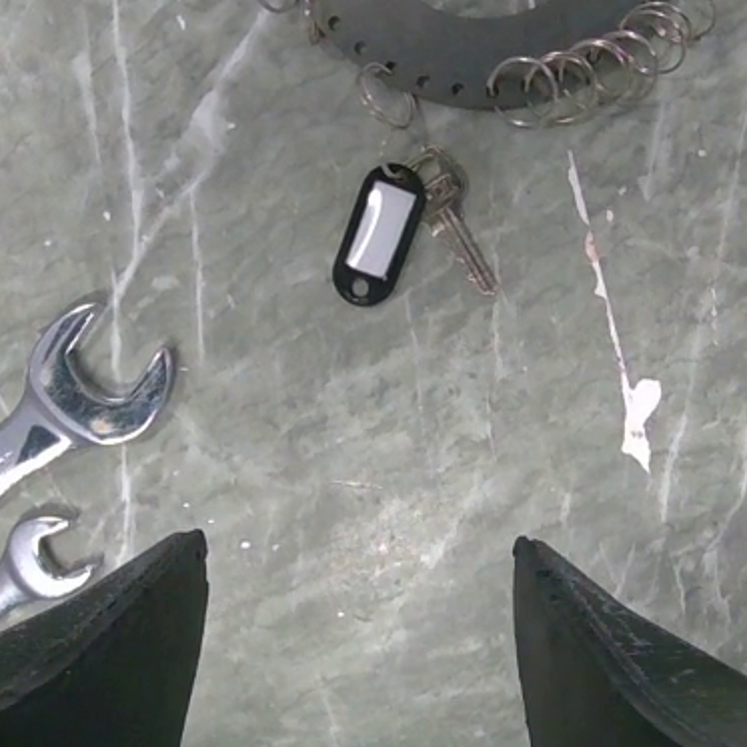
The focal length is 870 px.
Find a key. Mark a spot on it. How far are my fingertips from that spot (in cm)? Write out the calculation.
Where the fingertips would meet: pixel (356, 554), depth ≈ 14.9 cm
Key: pixel (445, 187), depth ≈ 29.0 cm
Ahead = object depth − fingertip depth = 29.0 − 14.9 = 14.1 cm
Right of the fingertips ≈ 2.4 cm
Down from the fingertips ≈ -10.6 cm
Straight-line distance = √(ahead² + right² + down²) = √(14.1² + 2.4² + (-10.6)²) = 17.8 cm
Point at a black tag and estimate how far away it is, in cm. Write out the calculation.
Location: (391, 195)
Edge pixels: (352, 301), (405, 167)
Size in the image = √((405 − 352)² + (301 − 167)²) = 144 px
Actual size ≈ 4.8 cm
Depth = focal length × actual size ÷ size in the image = 870 × 4.8 ÷ 144 = 29.0 cm
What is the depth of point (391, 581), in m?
0.326
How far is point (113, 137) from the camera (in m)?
0.288
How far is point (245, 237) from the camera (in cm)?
29.6
